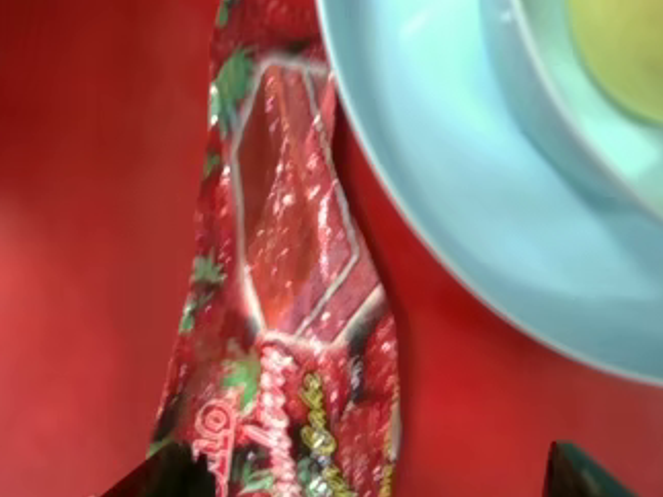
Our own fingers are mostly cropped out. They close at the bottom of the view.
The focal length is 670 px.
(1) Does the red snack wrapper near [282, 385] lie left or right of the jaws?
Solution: left
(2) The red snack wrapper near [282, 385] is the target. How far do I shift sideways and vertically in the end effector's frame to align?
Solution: 2.0 cm to the left; 2.2 cm down
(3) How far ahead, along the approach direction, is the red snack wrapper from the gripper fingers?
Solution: 4.8 cm
